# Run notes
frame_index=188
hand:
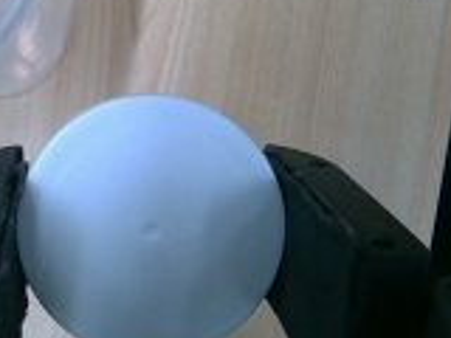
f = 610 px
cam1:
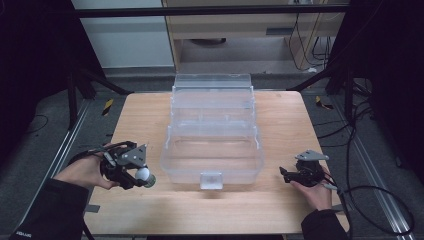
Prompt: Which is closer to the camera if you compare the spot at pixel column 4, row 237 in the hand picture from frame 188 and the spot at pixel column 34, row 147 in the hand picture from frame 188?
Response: spot at pixel column 4, row 237 in the hand picture from frame 188

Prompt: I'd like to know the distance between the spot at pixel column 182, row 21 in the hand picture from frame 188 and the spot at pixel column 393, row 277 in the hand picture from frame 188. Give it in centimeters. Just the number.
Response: 19.4

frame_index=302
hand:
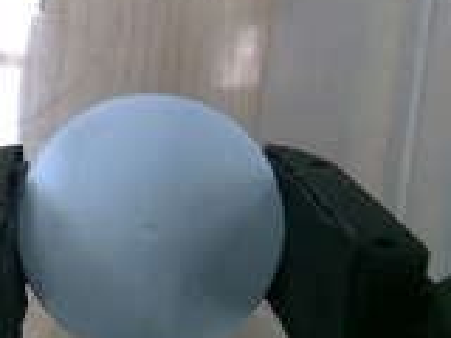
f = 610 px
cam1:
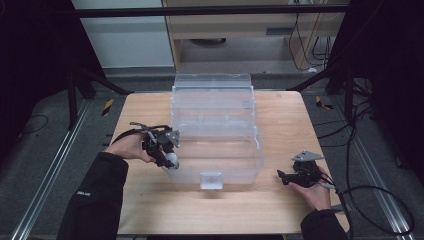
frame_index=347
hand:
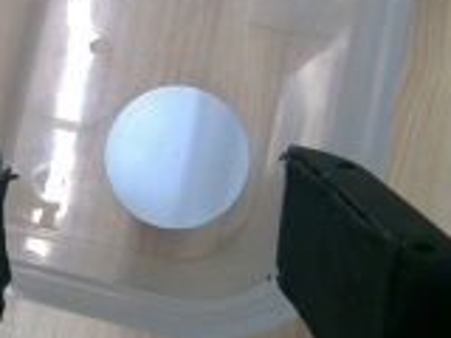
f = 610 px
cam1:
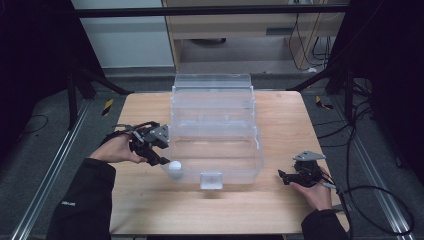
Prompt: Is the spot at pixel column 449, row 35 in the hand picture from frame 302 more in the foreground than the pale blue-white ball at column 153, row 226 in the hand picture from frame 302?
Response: no

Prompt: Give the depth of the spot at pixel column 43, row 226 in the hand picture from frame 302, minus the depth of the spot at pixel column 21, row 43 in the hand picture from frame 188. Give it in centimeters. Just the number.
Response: -15.9

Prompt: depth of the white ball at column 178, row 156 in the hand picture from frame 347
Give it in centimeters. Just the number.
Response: 22.6

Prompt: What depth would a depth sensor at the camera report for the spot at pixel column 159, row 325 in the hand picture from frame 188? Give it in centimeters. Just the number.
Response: 8.7

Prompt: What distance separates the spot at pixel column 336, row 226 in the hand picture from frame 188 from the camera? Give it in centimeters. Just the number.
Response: 8.1

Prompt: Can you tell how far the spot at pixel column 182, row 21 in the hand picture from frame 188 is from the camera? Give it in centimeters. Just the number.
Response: 25.2

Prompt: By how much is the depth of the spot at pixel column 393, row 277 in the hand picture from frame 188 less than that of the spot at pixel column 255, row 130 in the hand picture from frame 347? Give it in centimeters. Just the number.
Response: 15.4

